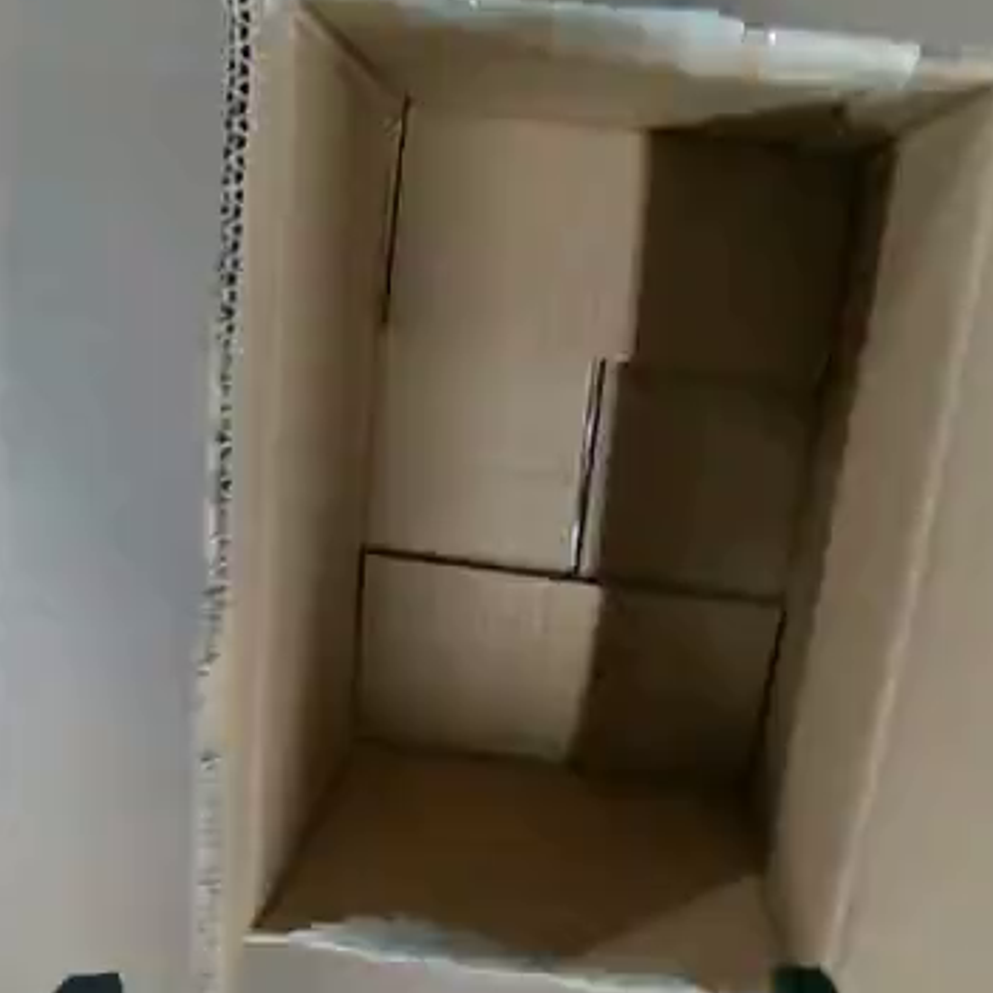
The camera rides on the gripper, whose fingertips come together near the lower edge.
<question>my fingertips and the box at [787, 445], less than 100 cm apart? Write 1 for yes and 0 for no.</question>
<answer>1</answer>
